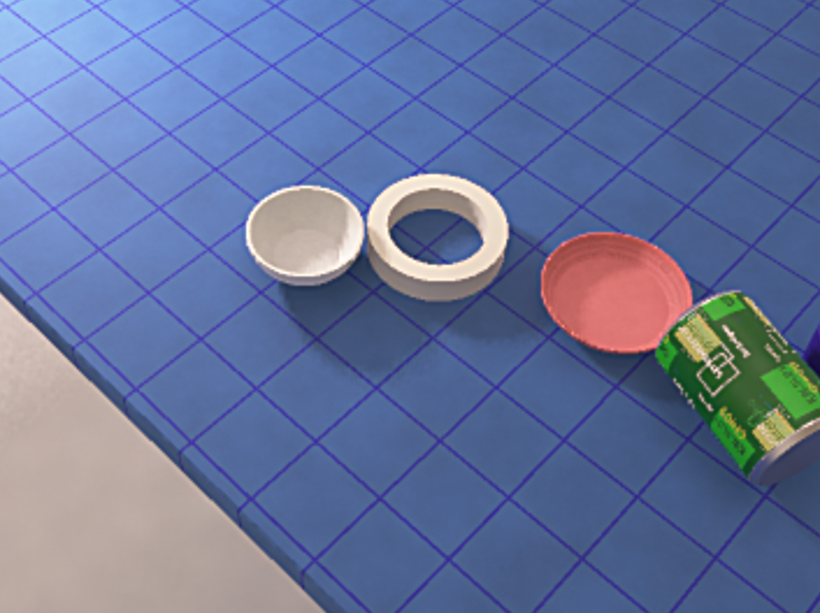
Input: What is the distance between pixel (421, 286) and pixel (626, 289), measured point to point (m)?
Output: 0.154
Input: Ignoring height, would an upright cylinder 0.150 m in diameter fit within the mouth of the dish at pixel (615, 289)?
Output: No
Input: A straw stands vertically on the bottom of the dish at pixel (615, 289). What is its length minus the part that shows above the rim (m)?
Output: 0.016
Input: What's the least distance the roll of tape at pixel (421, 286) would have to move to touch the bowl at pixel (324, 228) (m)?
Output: 0.006
